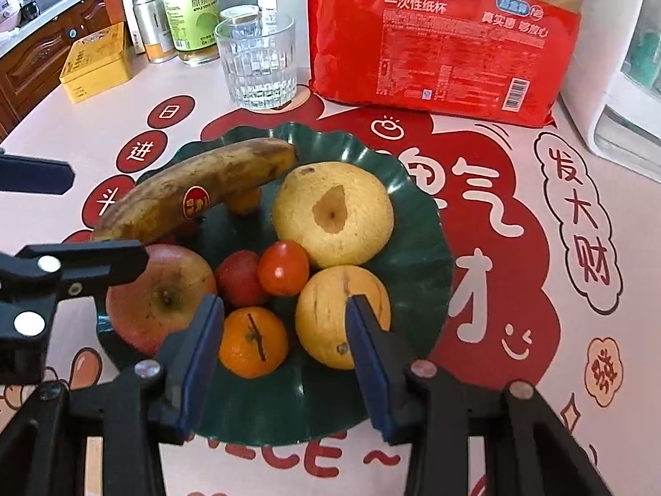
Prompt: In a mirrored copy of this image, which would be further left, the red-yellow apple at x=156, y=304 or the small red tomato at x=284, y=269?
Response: the small red tomato

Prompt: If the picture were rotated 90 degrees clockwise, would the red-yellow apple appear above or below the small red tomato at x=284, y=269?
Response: above

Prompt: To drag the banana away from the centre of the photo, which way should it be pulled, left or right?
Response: left

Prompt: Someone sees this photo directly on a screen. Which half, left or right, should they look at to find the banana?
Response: left

